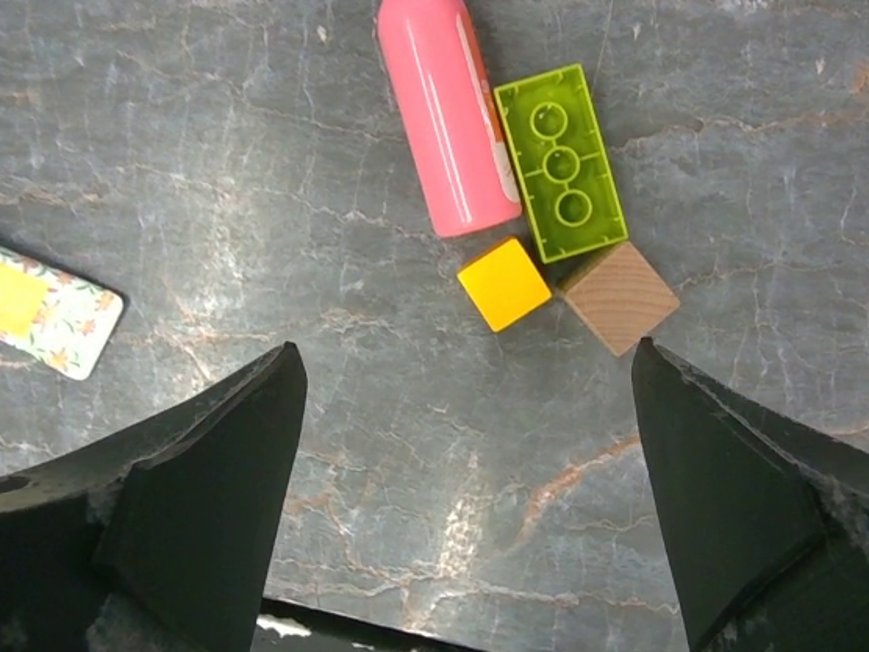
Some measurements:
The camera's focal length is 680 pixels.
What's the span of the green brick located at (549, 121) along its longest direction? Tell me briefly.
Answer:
Roughly 6.5 cm.
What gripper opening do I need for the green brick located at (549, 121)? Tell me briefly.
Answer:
Probably around 3.2 cm.
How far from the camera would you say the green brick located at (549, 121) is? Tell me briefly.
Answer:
It's roughly 24.4 cm from the lens.
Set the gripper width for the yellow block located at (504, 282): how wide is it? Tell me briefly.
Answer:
Somewhere near 2.4 cm.
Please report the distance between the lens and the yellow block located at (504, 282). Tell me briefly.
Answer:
23.9 cm or so.
